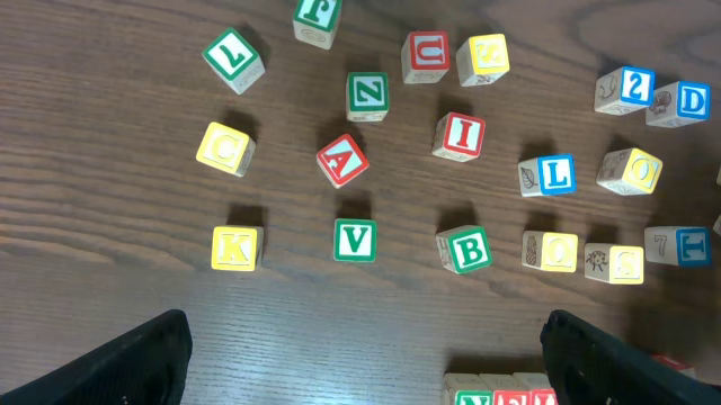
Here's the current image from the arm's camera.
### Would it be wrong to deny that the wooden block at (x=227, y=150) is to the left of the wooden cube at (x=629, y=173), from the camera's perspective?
Yes.

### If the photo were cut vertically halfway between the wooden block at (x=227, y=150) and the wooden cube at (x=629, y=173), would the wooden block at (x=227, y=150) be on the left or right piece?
Left.

